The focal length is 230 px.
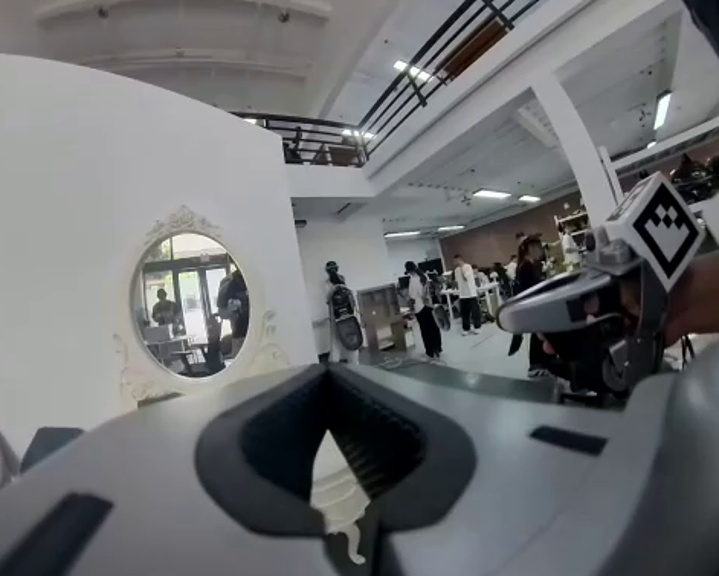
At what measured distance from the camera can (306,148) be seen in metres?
2.861

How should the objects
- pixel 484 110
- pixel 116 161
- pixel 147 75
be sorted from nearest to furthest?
pixel 116 161 < pixel 484 110 < pixel 147 75

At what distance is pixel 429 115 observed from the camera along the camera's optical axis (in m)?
2.186

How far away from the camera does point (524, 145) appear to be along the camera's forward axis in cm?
291.2

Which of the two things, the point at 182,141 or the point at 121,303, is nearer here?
the point at 121,303

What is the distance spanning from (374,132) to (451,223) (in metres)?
3.285

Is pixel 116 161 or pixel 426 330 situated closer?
pixel 116 161

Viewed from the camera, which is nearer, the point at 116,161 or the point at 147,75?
the point at 116,161

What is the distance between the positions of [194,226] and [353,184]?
8.757 feet

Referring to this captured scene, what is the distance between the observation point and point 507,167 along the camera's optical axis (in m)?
3.613

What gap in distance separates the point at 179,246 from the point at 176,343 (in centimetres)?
37.3

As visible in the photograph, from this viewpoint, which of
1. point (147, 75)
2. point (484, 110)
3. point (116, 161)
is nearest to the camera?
point (116, 161)

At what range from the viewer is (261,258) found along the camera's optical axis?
0.887 m

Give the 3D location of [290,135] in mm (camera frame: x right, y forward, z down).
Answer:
(-932, 2734, -2166)

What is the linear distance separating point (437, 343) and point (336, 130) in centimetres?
396.1

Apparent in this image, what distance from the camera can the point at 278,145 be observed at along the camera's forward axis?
98.2 centimetres

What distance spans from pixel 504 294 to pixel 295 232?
6260 mm

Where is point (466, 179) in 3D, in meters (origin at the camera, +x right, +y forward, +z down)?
(2.025, 3.852, -1.927)

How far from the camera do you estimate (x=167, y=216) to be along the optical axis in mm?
666

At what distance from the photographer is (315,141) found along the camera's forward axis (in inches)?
114.02

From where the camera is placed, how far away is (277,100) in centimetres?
398.6

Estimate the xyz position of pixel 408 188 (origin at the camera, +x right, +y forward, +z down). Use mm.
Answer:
(864, 3690, -1658)

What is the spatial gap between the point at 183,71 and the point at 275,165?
4.705 metres
